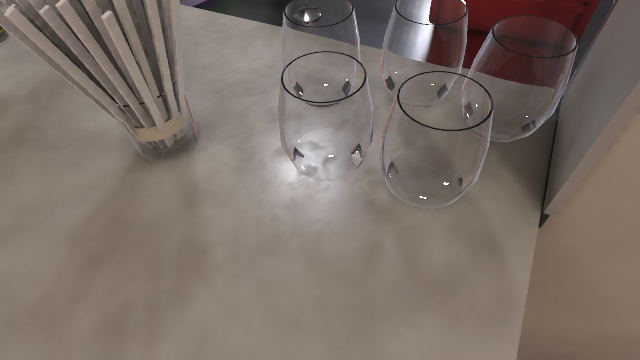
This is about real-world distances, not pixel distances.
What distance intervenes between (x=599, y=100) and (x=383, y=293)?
256mm

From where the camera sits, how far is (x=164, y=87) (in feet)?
1.280

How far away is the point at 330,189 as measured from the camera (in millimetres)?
421

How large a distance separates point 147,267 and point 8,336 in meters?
0.124

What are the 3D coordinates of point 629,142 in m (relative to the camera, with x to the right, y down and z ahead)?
(0.245, -0.030, 0.301)

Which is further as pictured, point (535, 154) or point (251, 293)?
point (535, 154)

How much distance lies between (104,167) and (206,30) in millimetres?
313

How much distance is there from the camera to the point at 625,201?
1.118 feet

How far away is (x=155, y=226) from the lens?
40.1 centimetres

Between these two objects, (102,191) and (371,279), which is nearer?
(371,279)

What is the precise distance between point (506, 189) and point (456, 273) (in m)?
0.121

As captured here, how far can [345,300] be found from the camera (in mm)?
341

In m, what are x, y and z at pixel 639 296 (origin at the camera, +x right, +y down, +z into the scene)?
(0.352, 0.128, 0.419)

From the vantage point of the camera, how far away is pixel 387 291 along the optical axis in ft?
1.130

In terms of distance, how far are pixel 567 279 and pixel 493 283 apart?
17.6 centimetres

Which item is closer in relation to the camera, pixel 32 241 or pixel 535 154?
pixel 32 241

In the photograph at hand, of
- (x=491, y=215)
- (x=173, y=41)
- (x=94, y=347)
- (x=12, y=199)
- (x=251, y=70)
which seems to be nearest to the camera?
(x=94, y=347)

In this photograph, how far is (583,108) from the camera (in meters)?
0.377

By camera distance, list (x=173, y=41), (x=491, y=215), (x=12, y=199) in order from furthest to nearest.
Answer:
(x=12, y=199) > (x=491, y=215) > (x=173, y=41)

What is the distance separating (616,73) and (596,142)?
0.062m

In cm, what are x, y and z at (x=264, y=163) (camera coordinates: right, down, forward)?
(-6.6, -2.0, 45.0)

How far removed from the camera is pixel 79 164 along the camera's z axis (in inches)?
18.23

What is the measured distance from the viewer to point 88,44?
1.010ft
